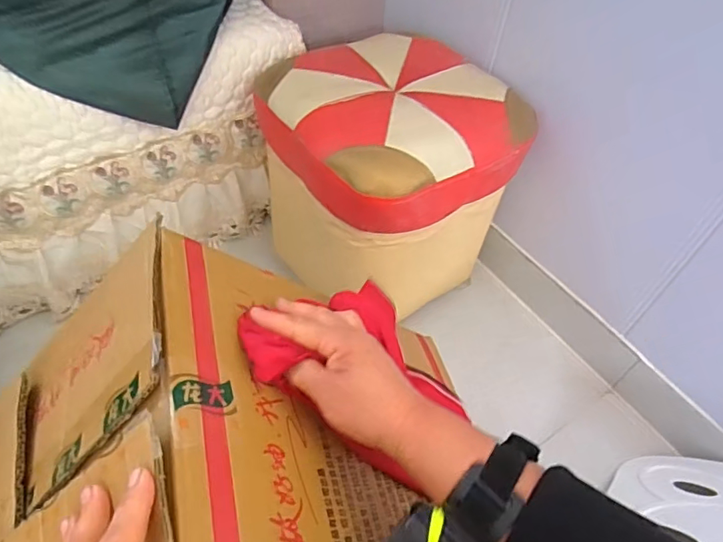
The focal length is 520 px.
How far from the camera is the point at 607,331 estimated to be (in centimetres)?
85.5

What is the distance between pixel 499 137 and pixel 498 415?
0.462 metres

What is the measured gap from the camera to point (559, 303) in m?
0.906

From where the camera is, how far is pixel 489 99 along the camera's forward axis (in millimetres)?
744

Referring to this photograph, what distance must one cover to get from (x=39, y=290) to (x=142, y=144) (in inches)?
11.08

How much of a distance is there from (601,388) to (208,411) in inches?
30.10

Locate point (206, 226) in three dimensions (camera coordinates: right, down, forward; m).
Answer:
(-0.284, -0.083, 0.958)

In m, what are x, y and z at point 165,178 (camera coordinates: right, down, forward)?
(-0.311, -0.147, 0.827)

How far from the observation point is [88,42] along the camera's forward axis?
644 millimetres

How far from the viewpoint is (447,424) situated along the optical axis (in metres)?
0.340

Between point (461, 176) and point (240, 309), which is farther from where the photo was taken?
point (461, 176)

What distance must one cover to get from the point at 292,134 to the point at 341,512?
0.495m

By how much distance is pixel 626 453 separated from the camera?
0.820m

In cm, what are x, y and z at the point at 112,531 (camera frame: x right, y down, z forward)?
(-11.6, 12.1, 24.2)

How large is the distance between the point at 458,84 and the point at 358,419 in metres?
0.577

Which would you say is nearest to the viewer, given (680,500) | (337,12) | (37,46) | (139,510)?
(139,510)

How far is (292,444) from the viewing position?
35.1 centimetres

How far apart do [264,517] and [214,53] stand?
657 millimetres

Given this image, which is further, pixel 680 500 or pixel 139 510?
pixel 680 500

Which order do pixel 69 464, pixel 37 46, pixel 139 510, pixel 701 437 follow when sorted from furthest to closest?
1. pixel 701 437
2. pixel 37 46
3. pixel 69 464
4. pixel 139 510

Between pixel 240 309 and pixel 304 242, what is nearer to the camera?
pixel 240 309

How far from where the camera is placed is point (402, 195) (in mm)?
653

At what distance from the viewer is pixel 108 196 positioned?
0.791 m
